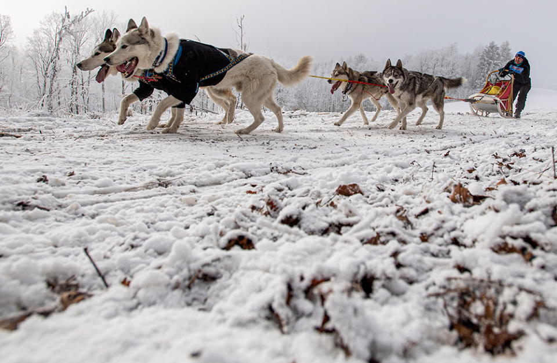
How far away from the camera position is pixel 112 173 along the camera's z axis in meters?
2.16

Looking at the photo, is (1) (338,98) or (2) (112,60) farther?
(1) (338,98)

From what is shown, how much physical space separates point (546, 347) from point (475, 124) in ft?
27.7

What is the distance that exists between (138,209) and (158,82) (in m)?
4.03

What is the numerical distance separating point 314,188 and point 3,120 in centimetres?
598

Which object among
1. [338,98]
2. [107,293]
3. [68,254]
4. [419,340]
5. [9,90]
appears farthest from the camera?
[338,98]

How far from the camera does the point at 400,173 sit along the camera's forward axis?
2230 millimetres

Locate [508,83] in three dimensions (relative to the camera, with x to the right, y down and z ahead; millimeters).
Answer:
(8264, -3533, 9070)

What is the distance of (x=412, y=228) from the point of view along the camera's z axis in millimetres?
1229

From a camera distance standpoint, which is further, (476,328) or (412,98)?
(412,98)

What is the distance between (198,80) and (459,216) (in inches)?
184

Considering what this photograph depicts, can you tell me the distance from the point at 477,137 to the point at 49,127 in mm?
7764

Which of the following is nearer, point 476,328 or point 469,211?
point 476,328

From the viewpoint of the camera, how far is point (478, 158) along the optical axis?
8.82 feet

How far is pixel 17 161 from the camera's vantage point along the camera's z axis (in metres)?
2.22

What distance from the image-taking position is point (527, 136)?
14.6ft

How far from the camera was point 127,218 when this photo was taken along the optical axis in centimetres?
140

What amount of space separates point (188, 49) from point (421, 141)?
4.50m

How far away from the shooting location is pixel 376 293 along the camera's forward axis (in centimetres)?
83

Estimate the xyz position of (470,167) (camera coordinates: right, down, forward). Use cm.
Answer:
(174, -13, 229)

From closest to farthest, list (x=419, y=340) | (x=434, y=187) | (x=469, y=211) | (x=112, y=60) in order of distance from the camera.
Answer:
1. (x=419, y=340)
2. (x=469, y=211)
3. (x=434, y=187)
4. (x=112, y=60)

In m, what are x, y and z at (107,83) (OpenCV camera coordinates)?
(-22.11, -12.68, 32.56)

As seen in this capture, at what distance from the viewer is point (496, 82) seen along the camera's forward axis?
9508 millimetres
